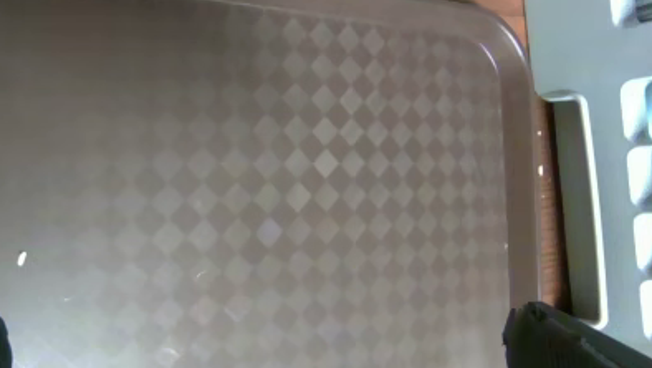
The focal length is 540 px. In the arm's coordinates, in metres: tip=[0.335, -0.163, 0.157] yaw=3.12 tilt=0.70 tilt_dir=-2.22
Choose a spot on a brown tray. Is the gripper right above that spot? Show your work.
Brown tray: at (181, 156)
Where the gripper would land: (90, 247)
Gap right in the picture: about 0.041 m
Gap up in the picture: about 0.042 m
Picture right, in the arm's axes = (cos(yaw), sin(yaw)) = (cos(3.12), sin(3.12)) = (-1.000, 0.022)
Picture up, in the arm's axes = (-sin(yaw), cos(yaw)) = (-0.022, -1.000)
Move = gap right * picture right + gap up * picture up = 0.041 * (-1.000, 0.022) + 0.042 * (-0.022, -1.000) = (-0.042, -0.041) m
New position = tip + move = (0.335, -0.163) + (-0.042, -0.041) = (0.293, -0.204) m
Distance to move = sqrt((-0.042)^2 + (-0.041)^2) = 0.059 m
Lined up (within 0.02 m)? 0.059 >= 0.02, so no
